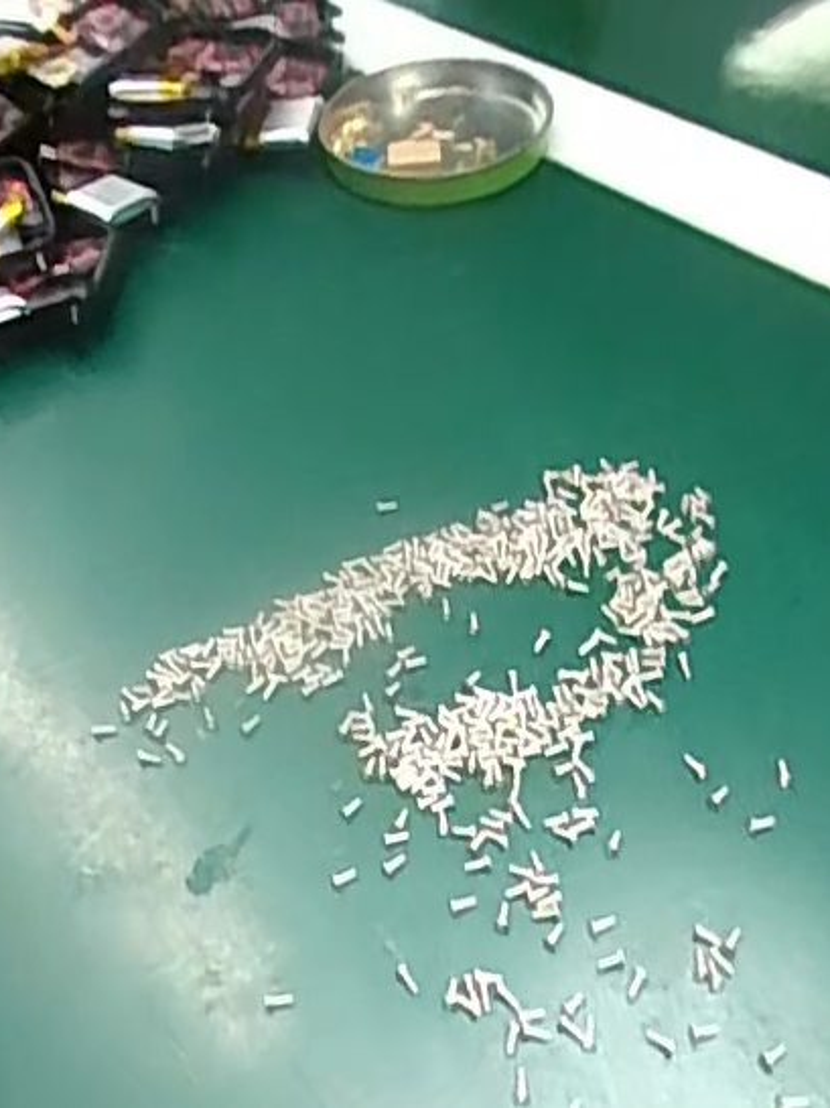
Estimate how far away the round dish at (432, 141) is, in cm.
33.6
